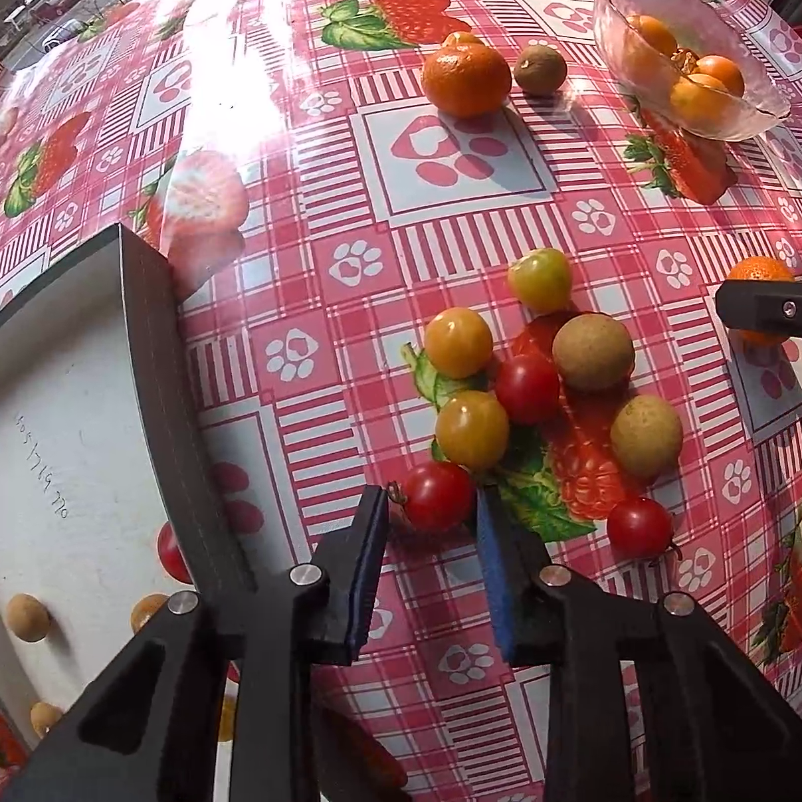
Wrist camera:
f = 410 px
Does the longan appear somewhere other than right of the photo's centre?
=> No.
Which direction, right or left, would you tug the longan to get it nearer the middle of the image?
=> Left.
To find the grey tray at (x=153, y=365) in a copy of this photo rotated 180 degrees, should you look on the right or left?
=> Right.
